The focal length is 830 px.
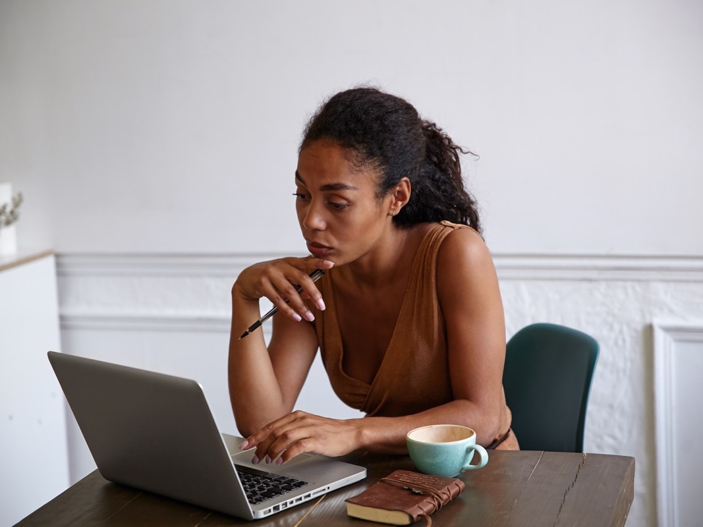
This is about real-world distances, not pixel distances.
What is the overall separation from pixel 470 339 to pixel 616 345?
115 cm

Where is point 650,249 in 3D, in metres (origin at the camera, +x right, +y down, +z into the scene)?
(0.89, -0.04, 2.49)

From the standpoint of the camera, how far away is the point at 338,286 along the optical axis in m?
1.84

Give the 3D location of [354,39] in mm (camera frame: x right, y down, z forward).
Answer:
(8, -706, 2623)

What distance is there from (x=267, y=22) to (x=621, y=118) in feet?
3.76

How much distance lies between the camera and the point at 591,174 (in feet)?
8.20

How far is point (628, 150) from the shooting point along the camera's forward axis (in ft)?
8.10

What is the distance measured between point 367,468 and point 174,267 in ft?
5.54

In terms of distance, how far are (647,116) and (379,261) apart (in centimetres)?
113

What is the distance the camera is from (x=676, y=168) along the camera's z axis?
244cm

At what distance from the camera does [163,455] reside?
1.22 m

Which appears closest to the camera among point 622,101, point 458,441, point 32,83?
point 458,441

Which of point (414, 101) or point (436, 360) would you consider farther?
point (414, 101)

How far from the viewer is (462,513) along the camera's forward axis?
114 cm

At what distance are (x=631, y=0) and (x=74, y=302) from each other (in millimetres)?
2092

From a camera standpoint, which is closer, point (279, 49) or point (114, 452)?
point (114, 452)

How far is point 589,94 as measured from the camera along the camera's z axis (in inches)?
97.4

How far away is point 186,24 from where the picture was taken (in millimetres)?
2749

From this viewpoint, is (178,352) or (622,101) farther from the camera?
(178,352)

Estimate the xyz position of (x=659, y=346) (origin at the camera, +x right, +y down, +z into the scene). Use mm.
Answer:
(927, 251, 2509)

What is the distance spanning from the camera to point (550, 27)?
8.12 ft

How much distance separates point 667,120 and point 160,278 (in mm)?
1720

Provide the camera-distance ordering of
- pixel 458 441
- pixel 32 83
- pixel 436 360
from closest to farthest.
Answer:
1. pixel 458 441
2. pixel 436 360
3. pixel 32 83
